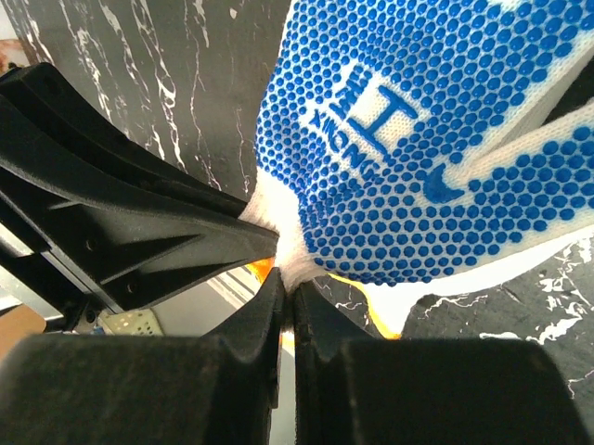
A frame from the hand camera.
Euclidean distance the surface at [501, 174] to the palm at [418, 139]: 1.0 inches
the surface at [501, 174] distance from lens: 4.0 inches
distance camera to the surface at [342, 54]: 5.1 inches
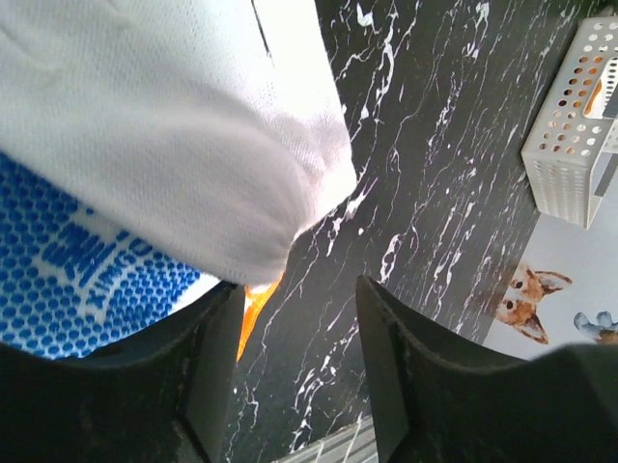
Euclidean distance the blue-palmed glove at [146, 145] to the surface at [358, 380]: 12.6 inches
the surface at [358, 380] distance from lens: 14.3 inches
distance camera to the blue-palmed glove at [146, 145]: 4.3 inches
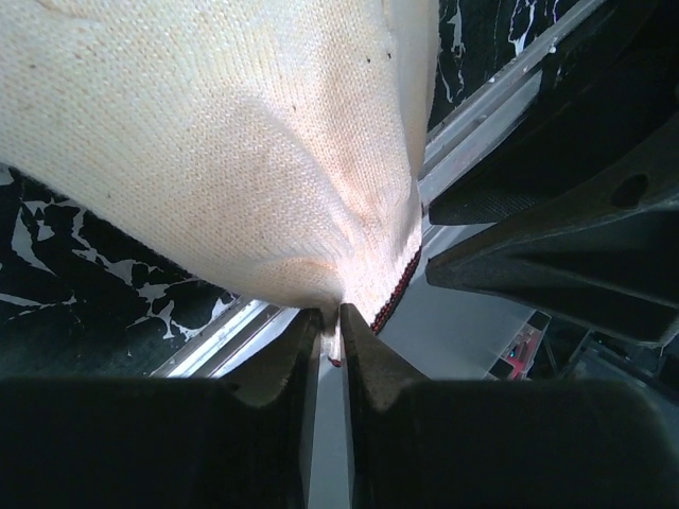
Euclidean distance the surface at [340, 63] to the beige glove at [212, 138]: 1.6 inches
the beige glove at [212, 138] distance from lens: 3.9 inches
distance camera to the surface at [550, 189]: 6.0 inches
